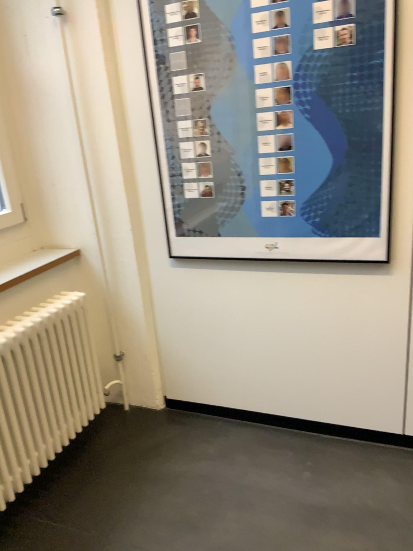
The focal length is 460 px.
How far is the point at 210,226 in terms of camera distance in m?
1.95

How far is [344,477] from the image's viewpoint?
1.85m

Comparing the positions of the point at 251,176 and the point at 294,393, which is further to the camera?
the point at 294,393

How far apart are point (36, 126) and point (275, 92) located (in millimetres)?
1114

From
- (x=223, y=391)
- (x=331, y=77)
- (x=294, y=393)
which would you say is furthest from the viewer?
(x=223, y=391)

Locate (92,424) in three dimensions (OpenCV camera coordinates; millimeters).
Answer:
(-562, 768, 2287)

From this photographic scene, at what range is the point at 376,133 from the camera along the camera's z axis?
5.24 feet

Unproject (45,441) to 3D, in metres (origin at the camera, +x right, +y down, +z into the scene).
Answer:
(-0.65, 0.69, 1.86)

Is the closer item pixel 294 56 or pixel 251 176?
pixel 294 56

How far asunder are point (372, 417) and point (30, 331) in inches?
57.3

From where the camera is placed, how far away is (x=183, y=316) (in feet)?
7.13

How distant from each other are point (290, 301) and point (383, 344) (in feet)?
1.32

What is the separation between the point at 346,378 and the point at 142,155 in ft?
4.26

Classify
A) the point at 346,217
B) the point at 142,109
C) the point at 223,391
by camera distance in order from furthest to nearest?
the point at 223,391 > the point at 142,109 > the point at 346,217

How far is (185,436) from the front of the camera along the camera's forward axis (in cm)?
217

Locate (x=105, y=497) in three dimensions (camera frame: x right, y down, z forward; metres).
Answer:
(-0.40, 0.92, 1.85)

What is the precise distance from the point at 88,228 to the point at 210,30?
40.3 inches

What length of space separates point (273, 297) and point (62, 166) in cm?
113

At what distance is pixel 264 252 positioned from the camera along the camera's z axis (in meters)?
1.89

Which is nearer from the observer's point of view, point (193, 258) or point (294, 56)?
point (294, 56)

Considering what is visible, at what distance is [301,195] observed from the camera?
177cm

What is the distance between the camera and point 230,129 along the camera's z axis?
178cm

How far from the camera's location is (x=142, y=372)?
2354 mm
